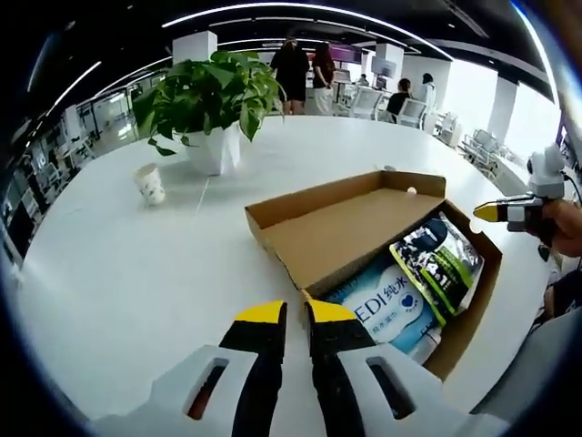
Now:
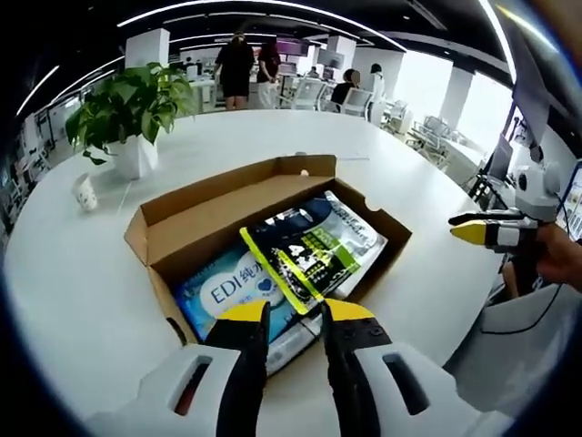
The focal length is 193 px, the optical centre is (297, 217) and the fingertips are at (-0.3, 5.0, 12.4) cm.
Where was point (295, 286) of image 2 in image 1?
[436, 301]
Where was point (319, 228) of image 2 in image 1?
[443, 247]
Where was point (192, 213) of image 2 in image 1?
[309, 222]
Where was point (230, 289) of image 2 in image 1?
[375, 307]
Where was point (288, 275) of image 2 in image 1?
[431, 291]
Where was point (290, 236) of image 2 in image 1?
[426, 254]
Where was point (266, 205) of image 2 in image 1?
[406, 223]
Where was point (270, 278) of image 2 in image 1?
[413, 294]
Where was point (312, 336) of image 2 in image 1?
[435, 345]
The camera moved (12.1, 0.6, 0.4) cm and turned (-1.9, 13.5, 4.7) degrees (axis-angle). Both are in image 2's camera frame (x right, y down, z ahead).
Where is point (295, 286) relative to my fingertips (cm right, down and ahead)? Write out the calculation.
Same point in image 1: (436, 301)
Lens distortion: too large to triangulate
Depth ≈ 18.6 cm
Right of the camera ≈ -0.2 cm
Down from the camera ≈ 7.0 cm
Offset = (right, down, depth) - fingertips = (-0.2, 7.0, 18.6) - (-0.3, 5.0, 12.4) = (0.1, 2.0, 6.2) cm
If I closed now, would that point be between the fingertips? no
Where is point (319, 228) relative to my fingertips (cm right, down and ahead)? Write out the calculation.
Same point in image 1: (443, 247)
Lens distortion: too large to triangulate
Depth ≈ 24.4 cm
Right of the camera = (x - centre x) · depth / focal length = (319 - 297) · 24.4 / 193 = 2.8 cm
Down from the camera = (y - centre y) · depth / focal length = (228 - 217) · 24.4 / 193 = 1.4 cm
Offset = (right, down, depth) - fingertips = (2.8, 1.4, 24.4) - (-0.3, 5.0, 12.4) = (3.1, -3.6, 12.0) cm
If I closed now, would that point be between the fingertips? no
